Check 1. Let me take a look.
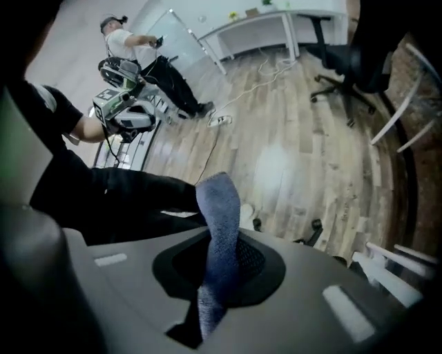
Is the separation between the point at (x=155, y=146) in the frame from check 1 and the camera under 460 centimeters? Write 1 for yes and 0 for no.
1
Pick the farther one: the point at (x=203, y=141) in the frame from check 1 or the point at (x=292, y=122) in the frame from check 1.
The point at (x=203, y=141) in the frame from check 1
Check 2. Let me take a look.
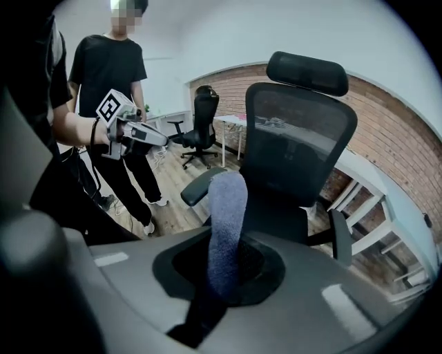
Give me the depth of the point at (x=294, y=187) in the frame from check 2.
~46.7 centimeters
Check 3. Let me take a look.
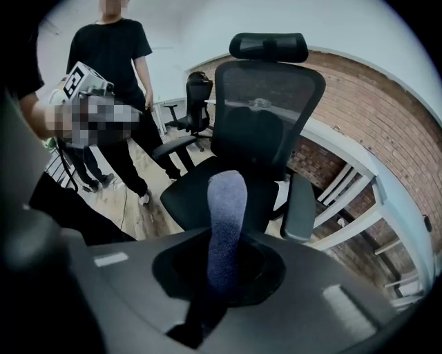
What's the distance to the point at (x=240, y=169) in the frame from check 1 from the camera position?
~84.4 centimeters
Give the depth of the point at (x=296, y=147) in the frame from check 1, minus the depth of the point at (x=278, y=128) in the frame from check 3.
25.2 centimeters
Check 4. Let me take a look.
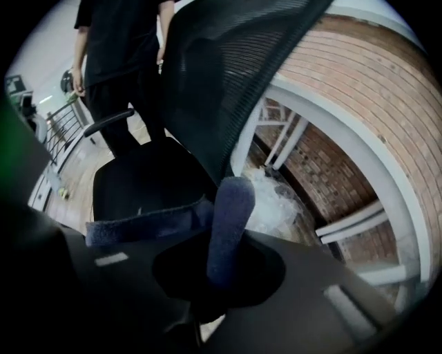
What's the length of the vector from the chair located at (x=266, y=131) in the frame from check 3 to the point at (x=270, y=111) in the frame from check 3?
~9.4 centimeters
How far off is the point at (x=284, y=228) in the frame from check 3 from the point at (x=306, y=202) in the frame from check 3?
~11.5 centimeters
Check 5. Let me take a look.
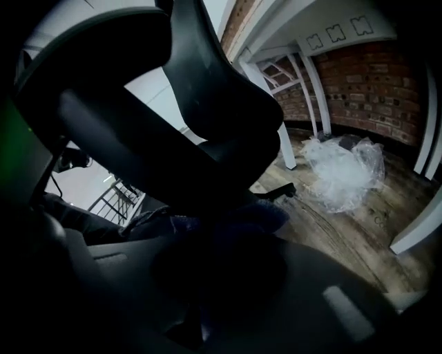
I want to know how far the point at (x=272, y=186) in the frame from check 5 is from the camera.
~65.4 centimeters
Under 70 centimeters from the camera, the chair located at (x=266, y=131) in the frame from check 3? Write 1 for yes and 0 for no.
1
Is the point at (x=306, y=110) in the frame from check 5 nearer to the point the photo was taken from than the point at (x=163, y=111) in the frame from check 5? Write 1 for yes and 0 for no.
1
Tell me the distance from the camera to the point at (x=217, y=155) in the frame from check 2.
~182.3 centimeters
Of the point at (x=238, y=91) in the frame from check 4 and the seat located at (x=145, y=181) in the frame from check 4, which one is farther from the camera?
The seat located at (x=145, y=181) in the frame from check 4
